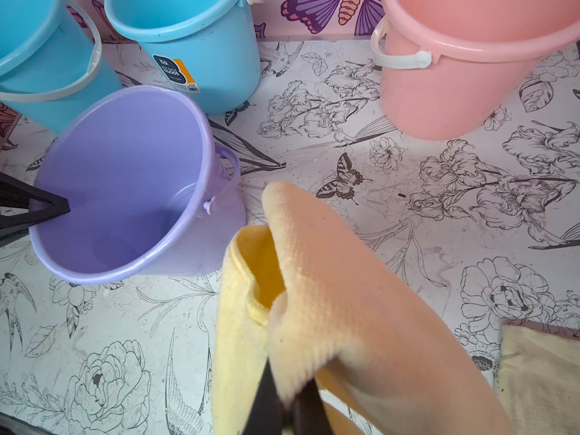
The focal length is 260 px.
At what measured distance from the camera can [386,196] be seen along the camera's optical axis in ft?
1.315

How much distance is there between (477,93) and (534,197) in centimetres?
18.2

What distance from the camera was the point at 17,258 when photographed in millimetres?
458

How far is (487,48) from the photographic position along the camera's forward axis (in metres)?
0.241

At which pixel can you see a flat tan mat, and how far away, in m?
[567,385], 0.296 m

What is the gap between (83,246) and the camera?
287mm

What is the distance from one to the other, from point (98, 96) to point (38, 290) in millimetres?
339

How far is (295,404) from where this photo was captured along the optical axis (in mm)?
64

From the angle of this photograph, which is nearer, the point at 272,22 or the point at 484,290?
the point at 484,290

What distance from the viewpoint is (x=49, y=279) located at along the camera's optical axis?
43.6cm

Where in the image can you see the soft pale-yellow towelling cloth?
[342, 287]

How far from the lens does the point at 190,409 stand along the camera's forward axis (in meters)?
0.344

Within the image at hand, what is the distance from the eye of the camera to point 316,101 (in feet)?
1.570

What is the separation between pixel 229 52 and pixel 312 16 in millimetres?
247

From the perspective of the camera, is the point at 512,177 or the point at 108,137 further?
the point at 512,177

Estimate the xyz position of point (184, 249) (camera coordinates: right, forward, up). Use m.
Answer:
(-0.108, 0.258, -0.030)

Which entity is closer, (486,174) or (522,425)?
(522,425)

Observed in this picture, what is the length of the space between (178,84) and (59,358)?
0.443 m

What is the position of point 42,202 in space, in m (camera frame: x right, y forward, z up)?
(-0.264, 0.268, 0.015)
